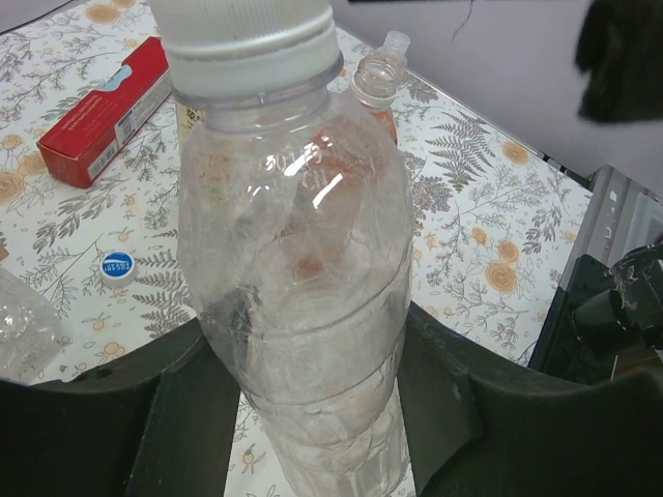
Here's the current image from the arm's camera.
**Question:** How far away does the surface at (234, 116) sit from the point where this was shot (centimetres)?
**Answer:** Roughly 6.7cm.

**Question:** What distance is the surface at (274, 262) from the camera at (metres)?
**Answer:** About 0.073m from the camera.

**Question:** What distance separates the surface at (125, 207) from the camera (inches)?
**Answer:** The surface at (125, 207) sits about 15.9in away.

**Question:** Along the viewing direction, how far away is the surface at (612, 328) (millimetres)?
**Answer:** Depth: 403mm.

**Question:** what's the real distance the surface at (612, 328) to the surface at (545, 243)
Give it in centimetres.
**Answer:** My estimate is 13.7cm.

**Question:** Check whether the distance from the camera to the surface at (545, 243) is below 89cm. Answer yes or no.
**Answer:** Yes

